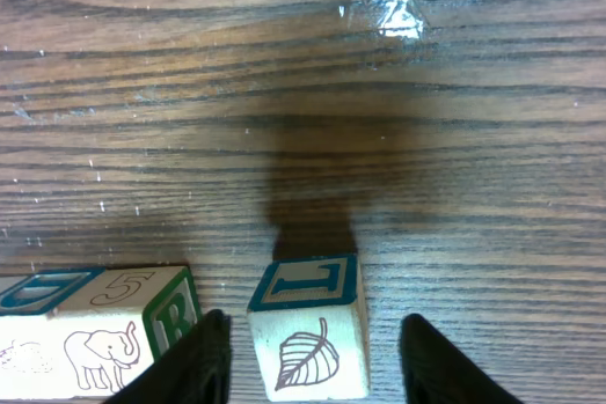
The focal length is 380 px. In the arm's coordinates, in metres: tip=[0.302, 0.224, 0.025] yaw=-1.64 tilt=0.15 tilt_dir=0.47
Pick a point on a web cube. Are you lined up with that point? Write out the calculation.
Web cube: at (5, 342)
Going straight down, the gripper lands at: (323, 331)
Offset right in the picture ≈ -0.097 m
Offset up in the picture ≈ -0.015 m
Picture right, in the arm's axes = (cos(yaw), sin(yaw)) = (cos(-1.64), sin(-1.64)) = (-0.069, -0.998)
Picture up, in the arm's axes = (-sin(yaw), cos(yaw)) = (0.998, -0.069)
Move = offset right · picture right + offset up · picture up = -0.097 · (-0.069, -0.998) + (-0.015) · (0.998, -0.069) = (-0.008, 0.098) m
Target = tip + move = (0.302, 0.224) + (-0.008, 0.098) = (0.294, 0.322) m
Distance to move = √((-0.008)² + 0.098²) = 0.098 m
Lined up (within 0.02 m)? 0.098 ≥ 0.02, so no
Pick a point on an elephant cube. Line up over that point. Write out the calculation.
Elephant cube: at (109, 333)
Going straight down, the gripper lands at: (323, 331)
Offset right in the picture ≈ -0.062 m
Offset up in the picture ≈ -0.009 m
Picture right, in the arm's axes = (cos(yaw), sin(yaw)) = (cos(-1.64), sin(-1.64)) = (-0.069, -0.998)
Picture up, in the arm's axes = (-sin(yaw), cos(yaw)) = (0.998, -0.069)
Move = offset right · picture right + offset up · picture up = -0.062 · (-0.069, -0.998) + (-0.009) · (0.998, -0.069) = (-0.005, 0.062) m
Target = tip + move = (0.302, 0.224) + (-0.005, 0.062) = (0.297, 0.286) m
Distance to move = √((-0.005)² + 0.062²) = 0.062 m
Lined up to begin with (within 0.02 m)? 0.062 ≥ 0.02, so no
